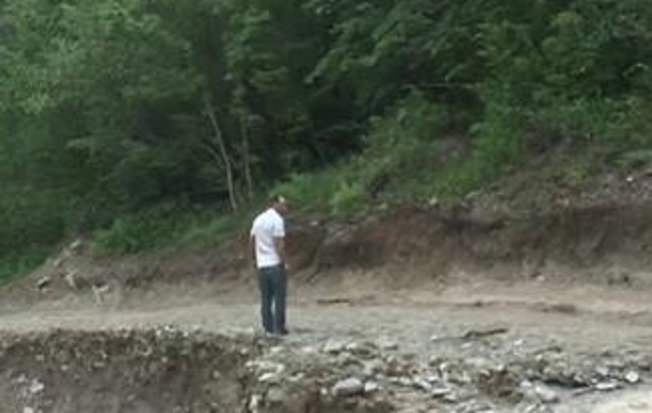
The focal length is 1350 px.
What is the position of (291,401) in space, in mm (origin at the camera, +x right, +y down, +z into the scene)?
(-362, 2080, 14234)

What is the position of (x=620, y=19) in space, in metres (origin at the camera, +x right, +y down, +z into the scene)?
(4.48, -2.85, 20.69)

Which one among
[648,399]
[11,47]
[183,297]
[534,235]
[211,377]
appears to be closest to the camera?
[648,399]

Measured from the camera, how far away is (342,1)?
79.7 feet

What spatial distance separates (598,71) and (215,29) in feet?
25.2

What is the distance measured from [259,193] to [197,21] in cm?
340

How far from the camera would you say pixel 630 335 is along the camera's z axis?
14.9 m

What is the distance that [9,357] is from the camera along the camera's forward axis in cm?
1882

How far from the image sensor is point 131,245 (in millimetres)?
25979

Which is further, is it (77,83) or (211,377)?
(77,83)

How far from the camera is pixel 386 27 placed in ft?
74.8

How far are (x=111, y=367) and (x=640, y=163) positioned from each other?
8065mm

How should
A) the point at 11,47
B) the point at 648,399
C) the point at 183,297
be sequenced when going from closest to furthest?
the point at 648,399 → the point at 183,297 → the point at 11,47

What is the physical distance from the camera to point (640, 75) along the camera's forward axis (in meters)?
20.7

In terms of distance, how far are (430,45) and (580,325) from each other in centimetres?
770

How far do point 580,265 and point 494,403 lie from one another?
22.0 feet

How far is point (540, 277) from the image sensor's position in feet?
63.5

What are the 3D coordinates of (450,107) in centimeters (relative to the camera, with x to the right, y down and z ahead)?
(212, -169, 2307)

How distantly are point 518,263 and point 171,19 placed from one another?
8844mm

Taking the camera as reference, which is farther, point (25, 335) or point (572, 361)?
point (25, 335)

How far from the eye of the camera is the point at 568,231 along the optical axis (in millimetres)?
19457

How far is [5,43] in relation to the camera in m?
33.4

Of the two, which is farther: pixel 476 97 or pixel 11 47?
pixel 11 47
